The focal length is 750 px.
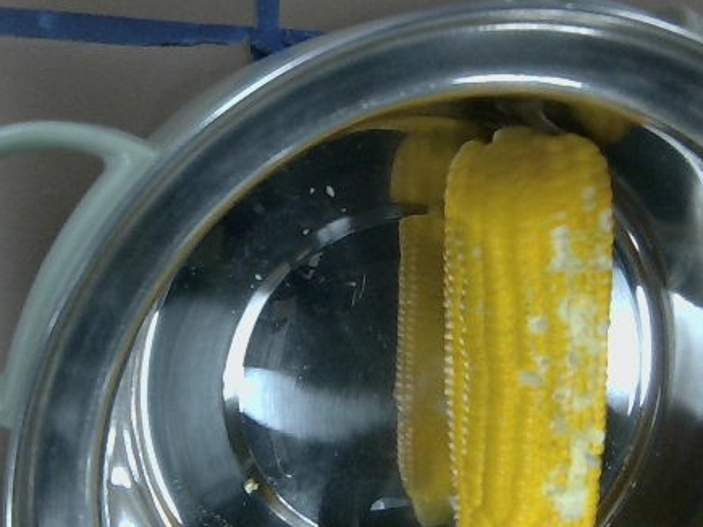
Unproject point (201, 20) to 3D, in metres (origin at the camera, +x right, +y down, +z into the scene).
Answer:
(-0.056, -0.091, 0.279)

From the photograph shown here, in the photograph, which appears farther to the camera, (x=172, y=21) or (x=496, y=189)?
(x=172, y=21)

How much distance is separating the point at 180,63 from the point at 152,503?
0.159 meters

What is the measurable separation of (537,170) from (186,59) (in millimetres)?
141

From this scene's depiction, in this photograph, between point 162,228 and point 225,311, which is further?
point 225,311

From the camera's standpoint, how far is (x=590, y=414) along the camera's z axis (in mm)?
210

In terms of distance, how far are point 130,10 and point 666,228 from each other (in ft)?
0.664

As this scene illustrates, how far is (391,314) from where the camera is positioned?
278mm

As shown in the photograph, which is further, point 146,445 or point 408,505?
point 408,505

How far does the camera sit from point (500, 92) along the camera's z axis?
181 millimetres

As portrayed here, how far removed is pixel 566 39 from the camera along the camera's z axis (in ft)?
0.574

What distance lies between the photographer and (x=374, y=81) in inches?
6.59

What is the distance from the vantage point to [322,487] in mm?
284

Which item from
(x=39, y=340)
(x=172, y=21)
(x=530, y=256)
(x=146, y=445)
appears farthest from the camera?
(x=172, y=21)

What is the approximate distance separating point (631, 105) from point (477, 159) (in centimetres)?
4.9

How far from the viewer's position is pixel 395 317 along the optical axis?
0.278 m

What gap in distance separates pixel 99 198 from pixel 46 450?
0.058 m

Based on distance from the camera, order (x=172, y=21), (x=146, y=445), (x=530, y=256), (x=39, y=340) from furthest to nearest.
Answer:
(x=172, y=21), (x=146, y=445), (x=530, y=256), (x=39, y=340)

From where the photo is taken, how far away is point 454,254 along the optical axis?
0.223 meters

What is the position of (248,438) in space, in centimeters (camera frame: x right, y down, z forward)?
(-3.8, 6.5, 27.5)

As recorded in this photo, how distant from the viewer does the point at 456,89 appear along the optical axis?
0.575ft

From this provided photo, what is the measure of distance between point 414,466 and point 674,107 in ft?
0.518

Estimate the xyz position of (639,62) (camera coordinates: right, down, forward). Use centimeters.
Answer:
(6.8, -4.8, 18.2)
